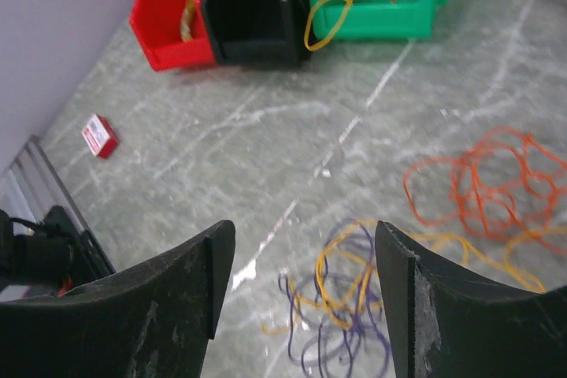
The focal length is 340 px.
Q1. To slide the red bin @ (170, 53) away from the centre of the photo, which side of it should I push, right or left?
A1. right

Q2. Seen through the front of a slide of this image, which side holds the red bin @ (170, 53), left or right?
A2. left

